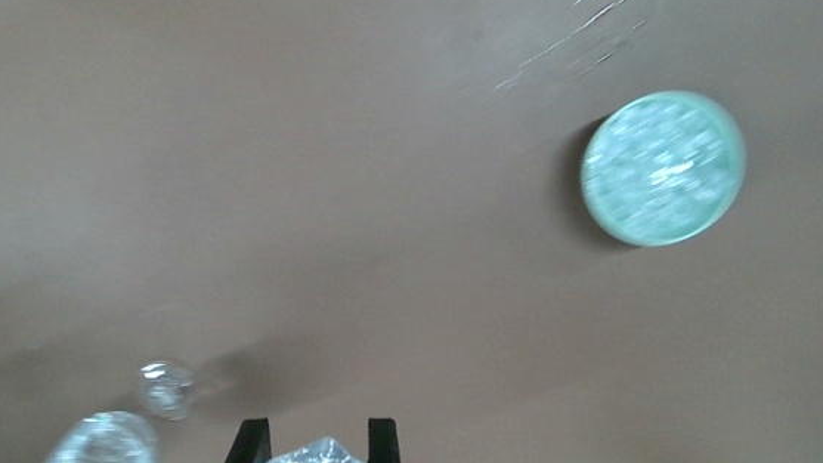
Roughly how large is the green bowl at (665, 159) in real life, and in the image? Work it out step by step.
Physical size ≈ 14.2 cm
Edges: (583, 195), (742, 142)
Apparent size = √((742 − 583)² + (195 − 142)²) = 168 px
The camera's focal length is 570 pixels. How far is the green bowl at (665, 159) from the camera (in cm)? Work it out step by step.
Distance from the camera = focal length × physical size / apparent size = 570 × 14.2 / 168 = 48.2 cm
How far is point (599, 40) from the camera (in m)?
0.54
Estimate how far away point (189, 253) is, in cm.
59.6
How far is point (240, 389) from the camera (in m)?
0.62
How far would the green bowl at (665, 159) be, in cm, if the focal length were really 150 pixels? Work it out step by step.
Distance from the camera = focal length × physical size / apparent size = 150 × 14.2 / 168 = 12.7 cm
